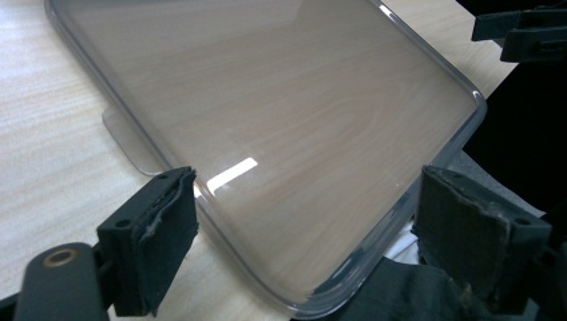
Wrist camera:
the spot at (228, 268) to the spot at (500, 274) depth separation: 0.065 m
farther-by the spot at (381, 58) vs the spot at (35, 225): 0.178 m
the spot at (205, 75) depth value: 0.183 m
which nearer the spot at (210, 18) or the spot at (39, 149): The spot at (39, 149)
straight-line distance the spot at (39, 149) to the spot at (205, 75): 0.095 m
